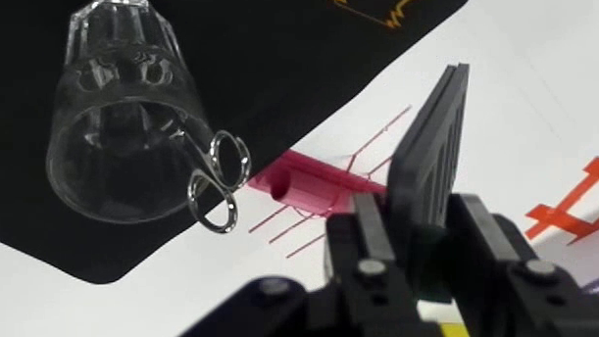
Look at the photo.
Order the spot at pixel (596, 250) and the spot at pixel (191, 176) by distance to the camera: which is closest? Reply in plain English. Answer: Between the spot at pixel (596, 250) and the spot at pixel (191, 176), the one closer to the camera is the spot at pixel (191, 176).
In this image, which is closer: the spot at pixel (552, 188) or the spot at pixel (467, 112)? Reply in plain English. Answer: From the camera's viewpoint, the closer of the spot at pixel (552, 188) and the spot at pixel (467, 112) is the spot at pixel (467, 112).
Is it more than 11 inches from the camera to the spot at pixel (555, 122)? Answer: yes
How much distance separates the camera from the spot at pixel (167, 256)? Reply in plain English. Answer: The spot at pixel (167, 256) is at a depth of 21.3 inches.
If I'm looking through this camera, how far away is the spot at pixel (88, 140)? Reply in plain English. Answer: Measured from the camera, the spot at pixel (88, 140) is 13.7 inches away.
how far the spot at pixel (88, 140) from the spot at pixel (467, 112)
Reply in plain English. Answer: The 3D distance between the spot at pixel (88, 140) and the spot at pixel (467, 112) comes to 11.7 inches.
